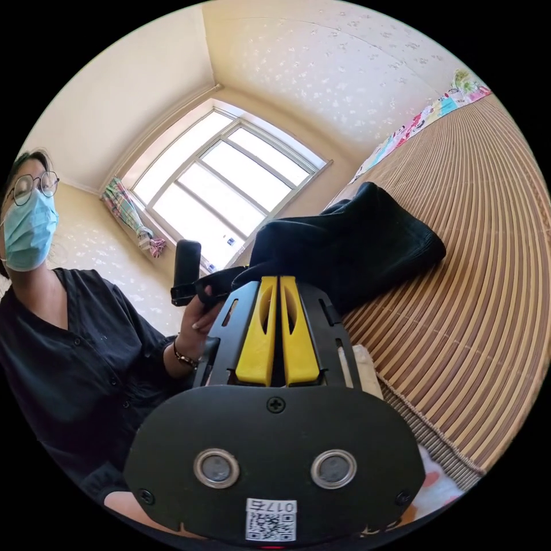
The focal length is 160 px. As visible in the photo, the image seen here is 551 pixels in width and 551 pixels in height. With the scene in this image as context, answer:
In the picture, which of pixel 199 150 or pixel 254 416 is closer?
pixel 254 416

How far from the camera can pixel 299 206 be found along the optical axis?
5.221 feet

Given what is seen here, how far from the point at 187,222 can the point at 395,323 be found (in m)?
2.096

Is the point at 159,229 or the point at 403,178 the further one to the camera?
the point at 159,229

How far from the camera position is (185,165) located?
1.607 meters

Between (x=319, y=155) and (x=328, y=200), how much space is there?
1.987 ft

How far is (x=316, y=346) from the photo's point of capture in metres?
0.069

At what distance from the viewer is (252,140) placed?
1.686 meters

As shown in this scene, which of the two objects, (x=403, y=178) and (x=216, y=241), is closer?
(x=403, y=178)

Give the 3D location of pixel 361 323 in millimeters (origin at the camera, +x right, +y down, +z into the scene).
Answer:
(78, 37, 129)

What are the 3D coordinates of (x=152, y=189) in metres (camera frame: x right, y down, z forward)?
(-1.702, -1.284, 1.629)

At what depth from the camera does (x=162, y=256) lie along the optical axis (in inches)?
61.44

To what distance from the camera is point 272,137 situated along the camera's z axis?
5.400 ft

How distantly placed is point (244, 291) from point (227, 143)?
99.00 inches

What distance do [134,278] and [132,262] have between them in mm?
277

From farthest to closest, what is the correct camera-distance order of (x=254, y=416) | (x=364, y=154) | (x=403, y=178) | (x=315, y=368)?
1. (x=364, y=154)
2. (x=403, y=178)
3. (x=315, y=368)
4. (x=254, y=416)

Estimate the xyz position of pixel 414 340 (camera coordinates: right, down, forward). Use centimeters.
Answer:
(9.2, 3.9, 7.7)

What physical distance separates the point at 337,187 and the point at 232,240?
4.380 ft

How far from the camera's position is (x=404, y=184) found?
23.8cm

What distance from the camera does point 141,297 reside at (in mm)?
1046

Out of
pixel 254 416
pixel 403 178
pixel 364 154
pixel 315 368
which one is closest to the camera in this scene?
pixel 254 416

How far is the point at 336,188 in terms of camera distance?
1544 millimetres

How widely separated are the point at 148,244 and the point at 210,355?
6.433 feet
